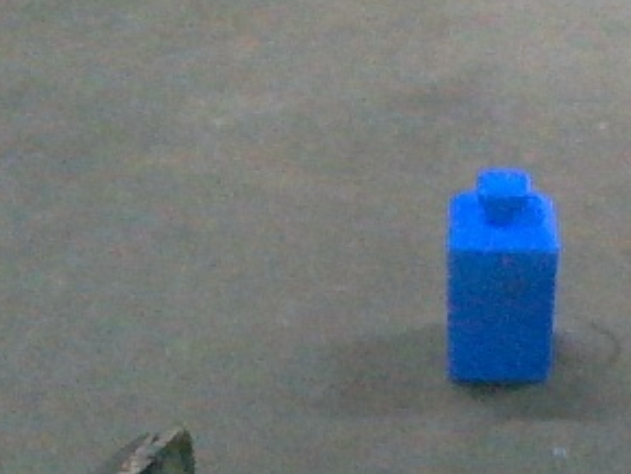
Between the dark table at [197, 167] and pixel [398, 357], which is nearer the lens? Pixel [398, 357]
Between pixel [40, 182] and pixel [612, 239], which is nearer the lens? Pixel [612, 239]
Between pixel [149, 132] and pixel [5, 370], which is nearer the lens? Pixel [5, 370]
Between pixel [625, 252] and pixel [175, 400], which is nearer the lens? Pixel [175, 400]
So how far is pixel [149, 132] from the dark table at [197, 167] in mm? 77 millimetres
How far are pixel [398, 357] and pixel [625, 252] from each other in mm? 156 millimetres
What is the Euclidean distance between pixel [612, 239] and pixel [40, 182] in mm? 369 millimetres
